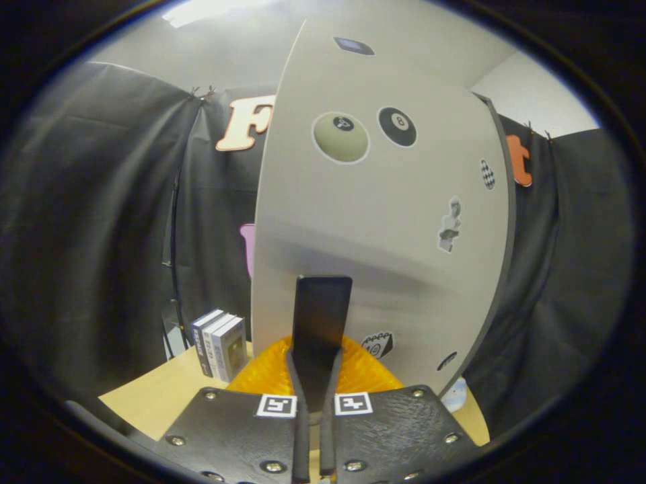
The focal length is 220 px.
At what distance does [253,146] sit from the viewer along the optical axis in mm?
707

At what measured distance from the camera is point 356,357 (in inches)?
4.14

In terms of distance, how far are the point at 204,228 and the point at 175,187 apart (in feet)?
0.785

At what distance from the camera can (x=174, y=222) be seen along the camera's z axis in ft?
2.410

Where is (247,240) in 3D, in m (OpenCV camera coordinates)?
(-0.261, -0.008, 0.738)

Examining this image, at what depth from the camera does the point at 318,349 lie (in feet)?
0.383

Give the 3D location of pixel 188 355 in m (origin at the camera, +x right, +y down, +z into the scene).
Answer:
(-0.520, 0.497, 0.625)

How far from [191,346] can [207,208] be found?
0.702 meters

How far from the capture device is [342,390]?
7.5 centimetres

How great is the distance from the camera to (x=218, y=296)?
2.513ft

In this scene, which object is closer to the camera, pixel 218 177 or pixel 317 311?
pixel 317 311

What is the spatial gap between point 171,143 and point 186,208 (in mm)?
328

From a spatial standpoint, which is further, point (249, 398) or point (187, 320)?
point (187, 320)

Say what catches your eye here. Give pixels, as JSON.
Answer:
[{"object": "white cabinet door", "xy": [379, 222]}, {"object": "wooden table", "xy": [163, 396]}]

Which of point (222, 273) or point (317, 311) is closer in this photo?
point (317, 311)

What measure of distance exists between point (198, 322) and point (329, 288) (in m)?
0.581

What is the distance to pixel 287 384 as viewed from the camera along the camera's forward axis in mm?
79

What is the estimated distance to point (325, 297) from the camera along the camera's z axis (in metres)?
0.118
